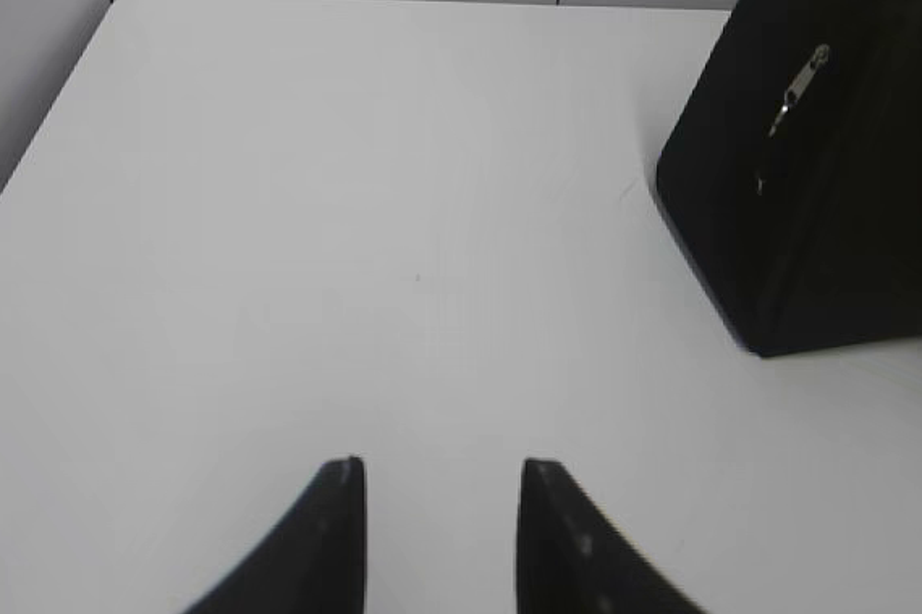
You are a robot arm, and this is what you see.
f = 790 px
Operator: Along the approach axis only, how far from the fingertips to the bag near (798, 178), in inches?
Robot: 10.9 in from the fingertips.
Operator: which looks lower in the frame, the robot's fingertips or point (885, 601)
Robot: Point (885, 601) is lower in the frame.
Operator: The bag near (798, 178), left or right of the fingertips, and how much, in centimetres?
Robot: Around 17.2 cm to the right.
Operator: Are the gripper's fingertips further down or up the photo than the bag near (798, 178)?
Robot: In the photo, the gripper's fingertips appear further down.
